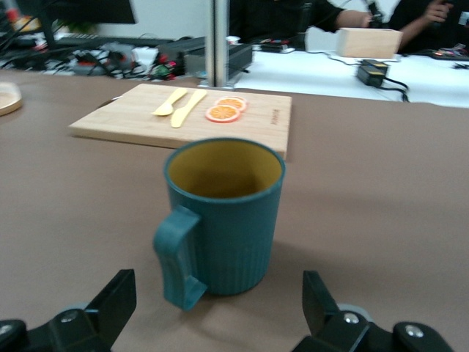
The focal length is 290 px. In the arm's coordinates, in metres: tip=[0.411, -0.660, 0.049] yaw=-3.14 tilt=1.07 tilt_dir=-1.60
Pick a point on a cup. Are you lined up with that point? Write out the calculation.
Cup: pixel (220, 224)
Spot straight below the gripper: (218, 332)
Error right in the image: about 0.000 m
Error up in the image: about 0.025 m
Image right, in the arm's axes = (cos(yaw), sin(yaw)) = (cos(-3.14), sin(-3.14)) = (-1.000, -0.002)
Image up, in the arm's axes = (-sin(yaw), cos(yaw)) = (0.002, -1.000)
Move = error right * image right + error up * image up = 0.000 * (-1.000, -0.002) + 0.025 * (0.002, -1.000) = (0.000, -0.025) m
Goal = tip + move = (0.411, -0.660) + (0.000, -0.025) = (0.411, -0.685) m
Distance to move = sqrt(0.000^2 + (-0.025)^2) = 0.025 m
Lined up (within 0.02 m)? 0.025 >= 0.02, so no
